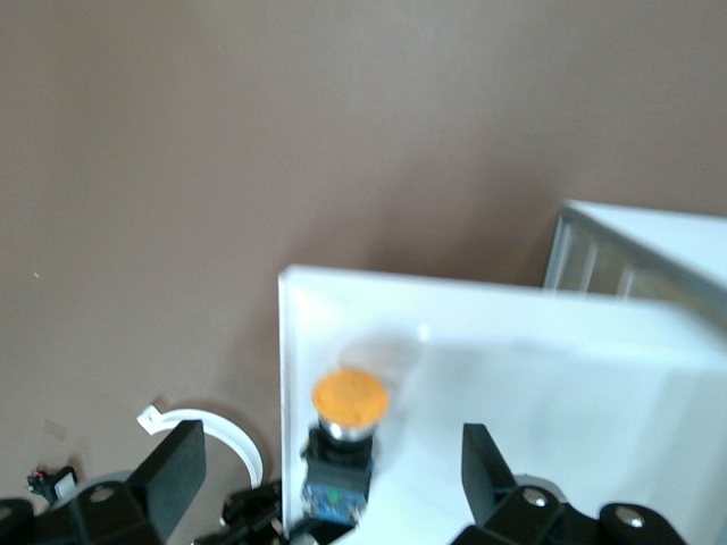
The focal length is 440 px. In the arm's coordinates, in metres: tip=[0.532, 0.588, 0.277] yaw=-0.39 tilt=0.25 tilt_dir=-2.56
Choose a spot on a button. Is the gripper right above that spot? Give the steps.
Button: pixel (347, 413)
Going straight down, the gripper lands at: (363, 346)
Error right in the picture ≈ -0.006 m
Error up in the picture ≈ -0.025 m
Picture right, in the arm's axes = (cos(yaw), sin(yaw)) = (cos(-0.39), sin(-0.39)) = (0.925, -0.380)
Picture up, in the arm's axes = (-sin(yaw), cos(yaw)) = (0.380, 0.925)
Move = error right * picture right + error up * picture up = -0.006 * (0.925, -0.380) + (-0.025) * (0.380, 0.925) = (-0.015, -0.021) m
Target = tip + move = (0.532, 0.588) + (-0.015, -0.021) = (0.517, 0.567) m
Distance to move = sqrt((-0.015)^2 + (-0.021)^2) = 0.026 m
Lined up (within 0.02 m)? 0.026 >= 0.02, so no
